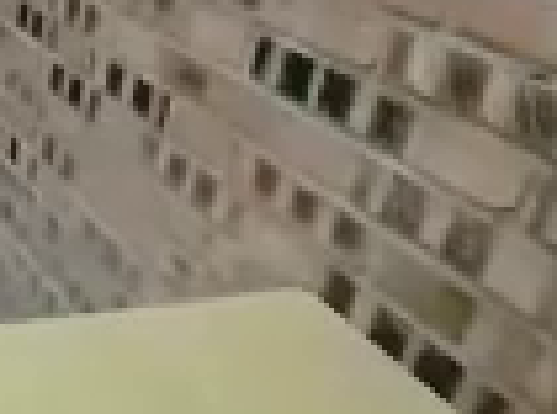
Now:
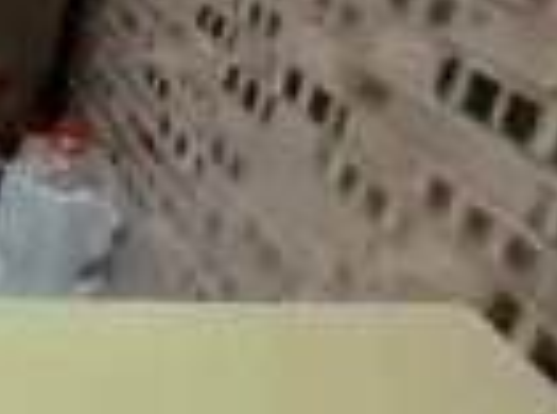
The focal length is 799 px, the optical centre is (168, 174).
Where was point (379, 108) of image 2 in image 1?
[199, 96]
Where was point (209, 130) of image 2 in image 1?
[39, 131]
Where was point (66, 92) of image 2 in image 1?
out of view
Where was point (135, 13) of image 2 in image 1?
out of view
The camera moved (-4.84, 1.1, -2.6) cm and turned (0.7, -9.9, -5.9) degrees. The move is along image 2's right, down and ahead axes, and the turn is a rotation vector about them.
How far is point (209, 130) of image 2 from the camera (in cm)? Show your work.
Match in image 1: (39, 131)
Lens distortion: small
Corrected for the turn = (39, 131) rotated by (-0.7, 9.9, 5.9) degrees = (182, 135)
Disparity in x = 182 − 209 = -27 px
Pixels from centre = 182 − 168 = 14 px
Depth = (focal length × move right − pixels from centre × move ahead) ÷ disparity = (799 × (-4.84) − 14 × (-2.6)) ÷ (-27) = (-3867.16 − (-36.4)) ÷ (-27) = -3830.76 ÷ (-27) = 141.9 cm
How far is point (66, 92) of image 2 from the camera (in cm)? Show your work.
Match in image 1: out of view, so can't triangulate
Depth by eye ≈ 224.1 cm
